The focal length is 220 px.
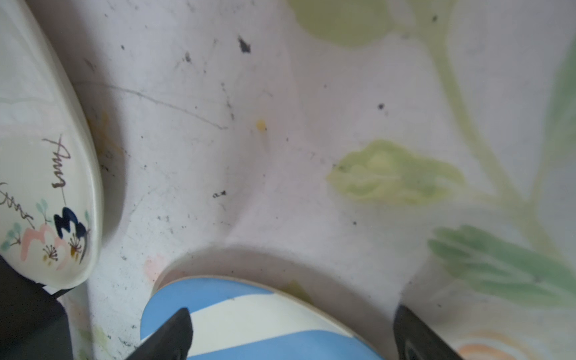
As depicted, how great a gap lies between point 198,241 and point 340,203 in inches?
3.20

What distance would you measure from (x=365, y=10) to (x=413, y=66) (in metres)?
0.02

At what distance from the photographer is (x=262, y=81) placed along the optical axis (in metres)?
0.09

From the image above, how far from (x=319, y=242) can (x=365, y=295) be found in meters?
0.03

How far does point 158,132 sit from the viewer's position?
0.361ft

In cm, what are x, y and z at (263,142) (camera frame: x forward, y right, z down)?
(9.2, -1.0, -1.4)

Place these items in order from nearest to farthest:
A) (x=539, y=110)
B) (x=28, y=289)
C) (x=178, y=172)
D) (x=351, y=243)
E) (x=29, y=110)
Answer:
(x=539, y=110) < (x=351, y=243) < (x=178, y=172) < (x=29, y=110) < (x=28, y=289)

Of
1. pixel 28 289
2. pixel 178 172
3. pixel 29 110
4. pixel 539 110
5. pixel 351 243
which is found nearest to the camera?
pixel 539 110

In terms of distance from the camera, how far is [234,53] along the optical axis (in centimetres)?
8.6

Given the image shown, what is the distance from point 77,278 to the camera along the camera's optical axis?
5.27 inches

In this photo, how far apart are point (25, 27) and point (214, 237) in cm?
10.6

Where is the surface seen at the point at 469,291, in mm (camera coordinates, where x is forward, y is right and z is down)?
(79, 67, 38)

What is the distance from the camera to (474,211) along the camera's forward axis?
7.2 cm

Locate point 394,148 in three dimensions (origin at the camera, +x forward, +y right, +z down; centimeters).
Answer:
(7.5, 3.6, -1.0)

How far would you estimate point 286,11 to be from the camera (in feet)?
0.25

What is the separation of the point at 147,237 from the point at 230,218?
2.57 inches

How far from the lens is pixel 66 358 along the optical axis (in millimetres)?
177

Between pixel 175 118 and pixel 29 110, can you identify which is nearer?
pixel 175 118

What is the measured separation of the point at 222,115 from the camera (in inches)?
3.75

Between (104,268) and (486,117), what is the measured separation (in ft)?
0.76

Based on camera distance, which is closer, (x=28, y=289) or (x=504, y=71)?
(x=504, y=71)

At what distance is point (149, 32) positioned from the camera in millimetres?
96

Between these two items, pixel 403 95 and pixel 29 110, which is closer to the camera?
pixel 403 95
